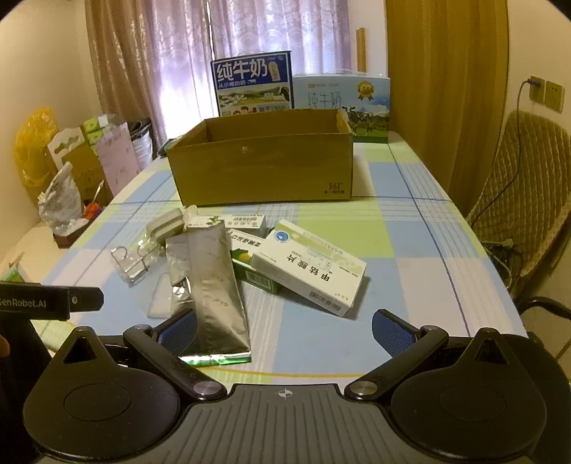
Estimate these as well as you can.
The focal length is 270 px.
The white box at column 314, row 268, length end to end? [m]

Estimated 0.121 m.

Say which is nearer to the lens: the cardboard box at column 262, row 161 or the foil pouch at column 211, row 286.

The foil pouch is closest.

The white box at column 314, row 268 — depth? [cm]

Somewhere near 28.9 cm.

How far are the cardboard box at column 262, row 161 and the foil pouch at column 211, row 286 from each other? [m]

approx 0.252 m

